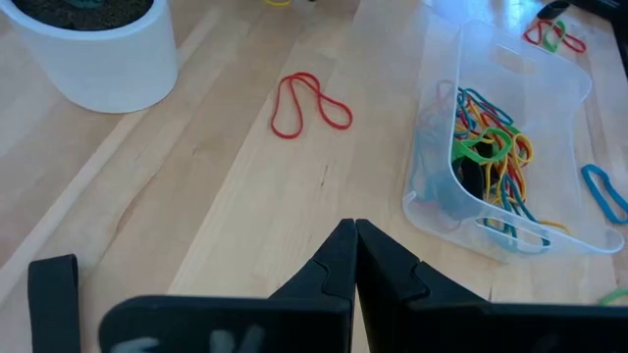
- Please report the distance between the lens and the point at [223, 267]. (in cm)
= 22.0
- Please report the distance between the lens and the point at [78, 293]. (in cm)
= 19.2
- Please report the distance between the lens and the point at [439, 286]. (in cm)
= 6.2
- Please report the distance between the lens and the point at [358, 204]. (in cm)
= 26.9
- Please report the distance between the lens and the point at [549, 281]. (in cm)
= 28.3
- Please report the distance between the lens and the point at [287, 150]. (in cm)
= 27.5
